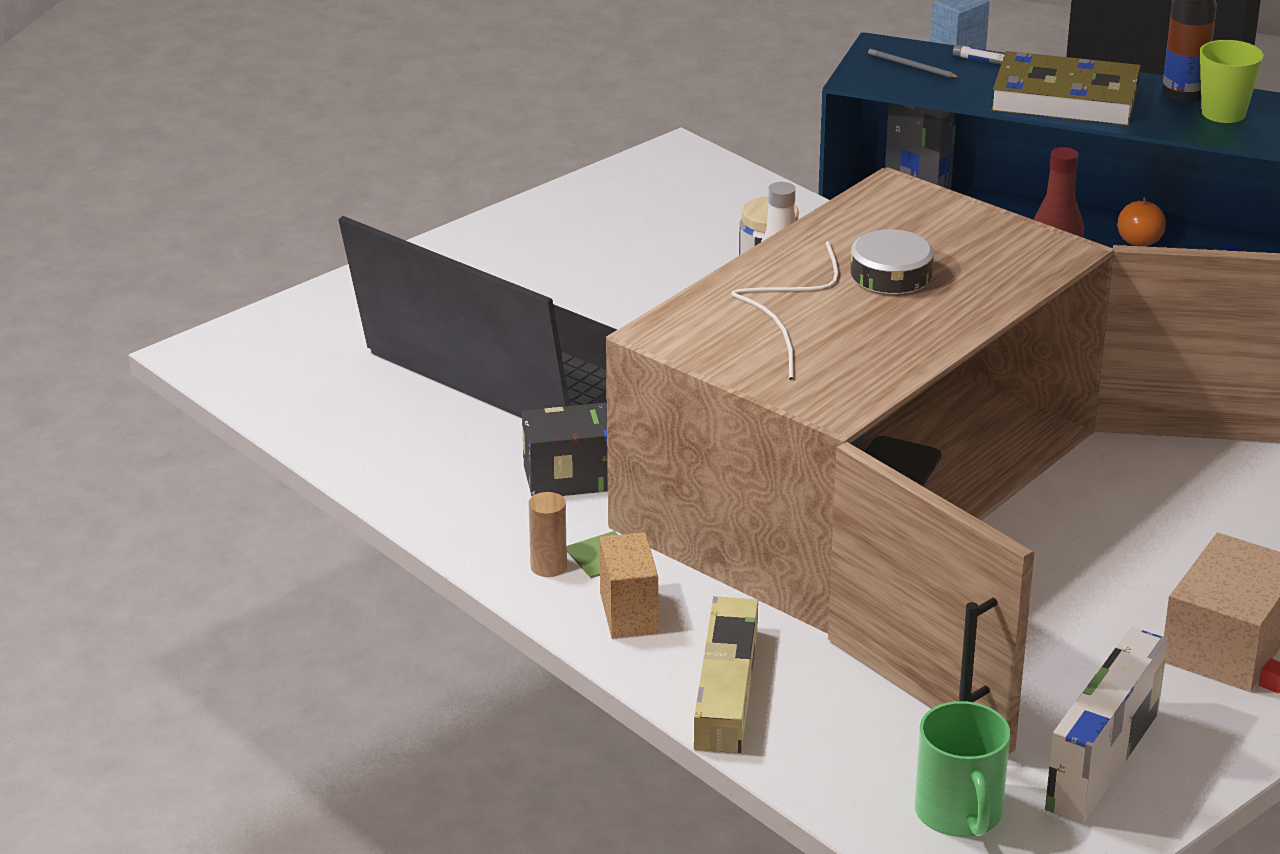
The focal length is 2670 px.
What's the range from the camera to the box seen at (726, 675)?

About 2.53 m.

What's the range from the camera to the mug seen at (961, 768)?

About 2.35 m.

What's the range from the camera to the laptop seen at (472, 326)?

About 2.93 m.

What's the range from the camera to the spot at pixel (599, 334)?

About 3.11 m.

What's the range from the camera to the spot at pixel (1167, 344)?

About 2.88 m.

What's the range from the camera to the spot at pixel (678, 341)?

About 2.67 m.

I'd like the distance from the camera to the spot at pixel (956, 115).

It's roughly 3.85 m from the lens.

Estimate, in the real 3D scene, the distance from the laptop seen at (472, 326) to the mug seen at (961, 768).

0.85 m

